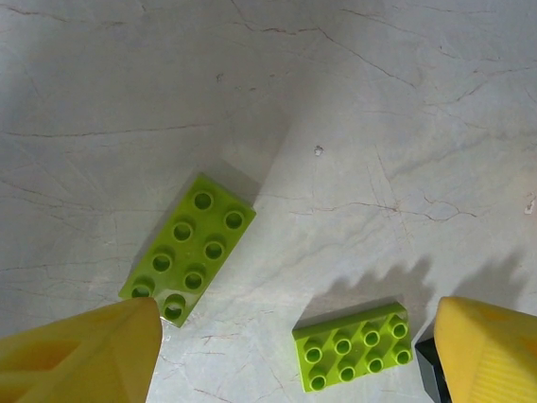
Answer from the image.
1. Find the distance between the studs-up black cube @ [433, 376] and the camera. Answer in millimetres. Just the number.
200
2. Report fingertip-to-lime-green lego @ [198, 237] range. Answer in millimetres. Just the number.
84
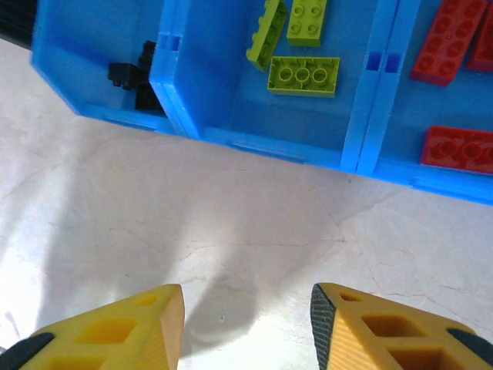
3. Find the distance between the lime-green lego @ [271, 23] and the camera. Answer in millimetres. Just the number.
288
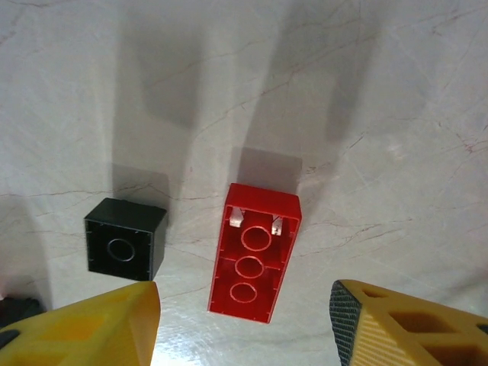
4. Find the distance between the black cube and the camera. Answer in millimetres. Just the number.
132
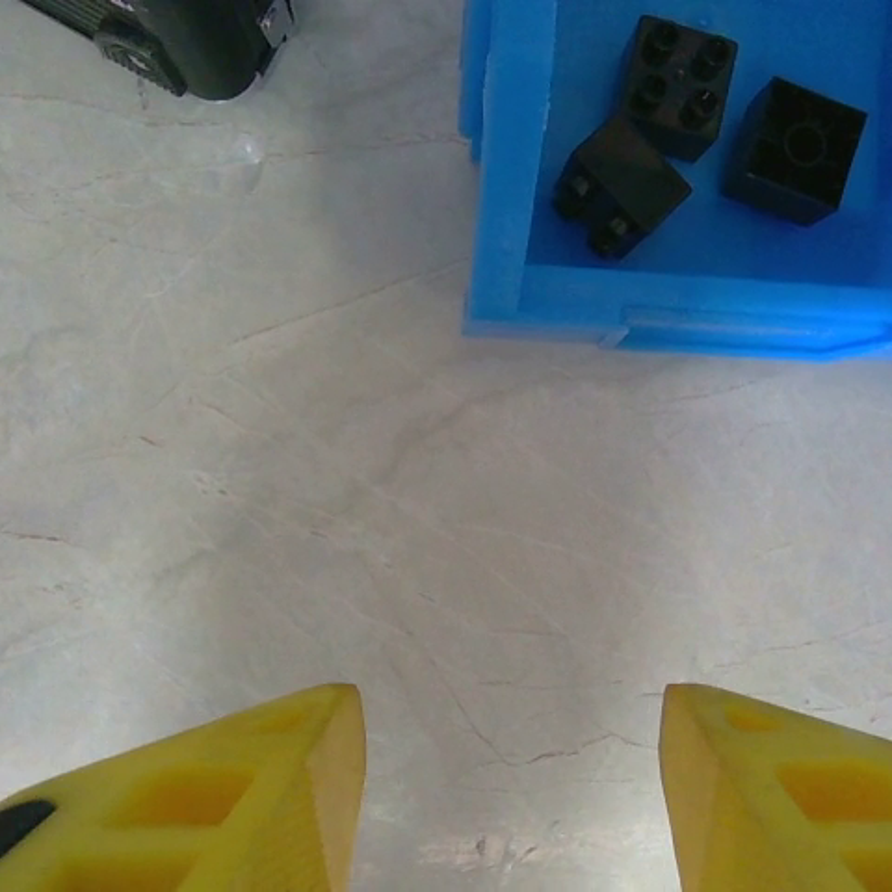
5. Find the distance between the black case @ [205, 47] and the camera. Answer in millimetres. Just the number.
182
